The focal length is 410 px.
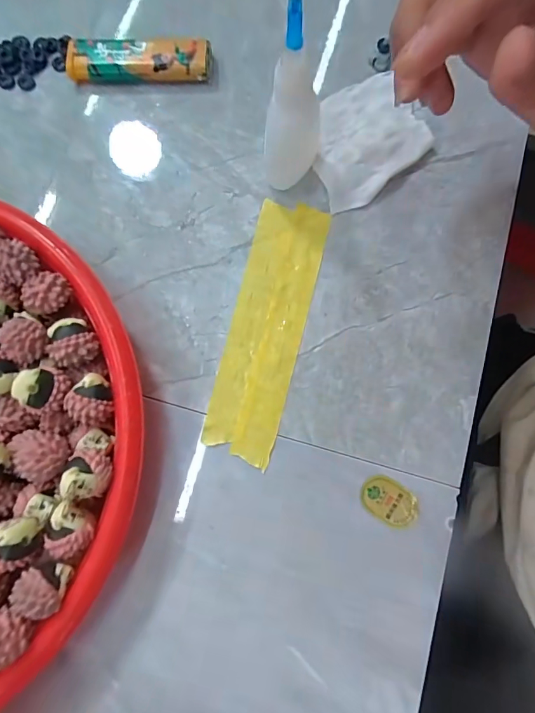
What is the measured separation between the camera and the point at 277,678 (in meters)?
0.175

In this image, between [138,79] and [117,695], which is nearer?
[117,695]

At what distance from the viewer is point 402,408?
19.5 cm

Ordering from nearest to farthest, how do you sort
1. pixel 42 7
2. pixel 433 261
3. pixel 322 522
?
pixel 322 522 → pixel 433 261 → pixel 42 7

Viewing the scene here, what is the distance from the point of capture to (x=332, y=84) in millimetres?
228

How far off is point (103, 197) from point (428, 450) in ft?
0.691

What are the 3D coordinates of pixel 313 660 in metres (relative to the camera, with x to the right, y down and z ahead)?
(0.020, 0.131, 0.176)

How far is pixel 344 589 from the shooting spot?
181mm

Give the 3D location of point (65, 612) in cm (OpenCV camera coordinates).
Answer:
(-7.7, 9.7, 15.4)

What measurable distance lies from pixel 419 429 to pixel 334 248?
0.100 metres

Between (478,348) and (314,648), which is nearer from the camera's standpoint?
(314,648)

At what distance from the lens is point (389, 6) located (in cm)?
24.0

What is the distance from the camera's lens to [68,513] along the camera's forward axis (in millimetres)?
160

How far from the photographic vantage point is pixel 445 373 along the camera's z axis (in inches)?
7.80

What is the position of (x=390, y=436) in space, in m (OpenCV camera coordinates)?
(0.058, 0.038, 0.193)

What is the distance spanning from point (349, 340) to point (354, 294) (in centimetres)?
2.4

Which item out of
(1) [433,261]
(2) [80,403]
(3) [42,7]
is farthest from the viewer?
(3) [42,7]

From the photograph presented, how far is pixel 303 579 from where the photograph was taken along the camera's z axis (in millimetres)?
182

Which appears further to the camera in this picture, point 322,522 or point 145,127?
point 145,127

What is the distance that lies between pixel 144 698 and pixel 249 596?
0.060 metres

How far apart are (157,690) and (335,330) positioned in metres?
0.178

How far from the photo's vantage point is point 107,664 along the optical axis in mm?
176

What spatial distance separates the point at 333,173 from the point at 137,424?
0.159 metres
